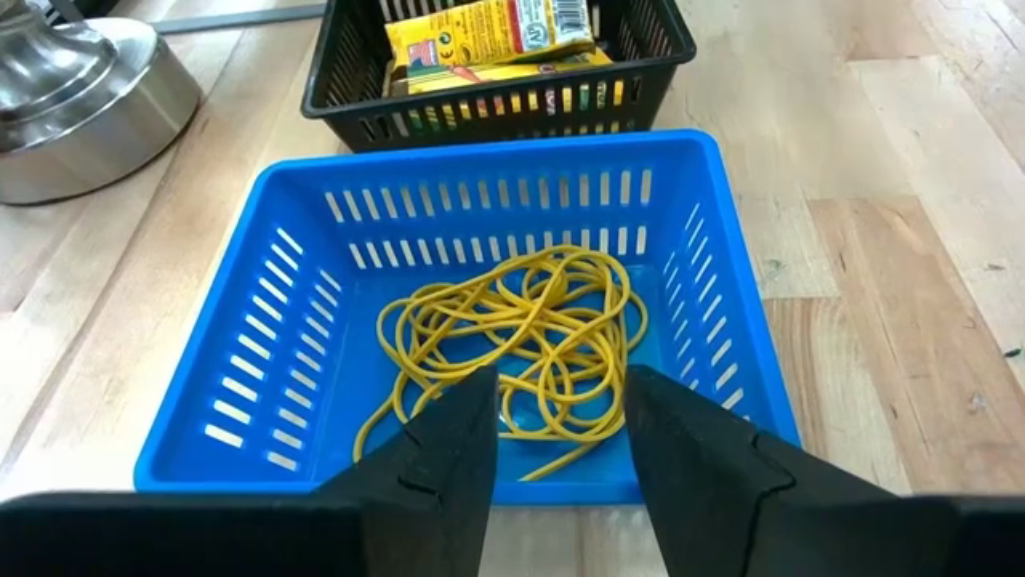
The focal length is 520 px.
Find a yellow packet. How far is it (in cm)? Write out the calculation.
Pixel: (489, 31)
Edge pixels: (390, 37), (588, 26)
Apparent span = sqrt((588 - 390)**2 + (37 - 26)**2) = 198 px
Real span ~ 9.2 cm
Depth = focal length * real span / apparent span = 520 * 9.2 / 198 = 24.2 cm
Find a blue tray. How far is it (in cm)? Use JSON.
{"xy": [369, 225], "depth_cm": 19.5}
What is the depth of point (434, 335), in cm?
18.6
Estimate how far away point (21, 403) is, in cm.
20.6
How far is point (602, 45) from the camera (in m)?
0.283
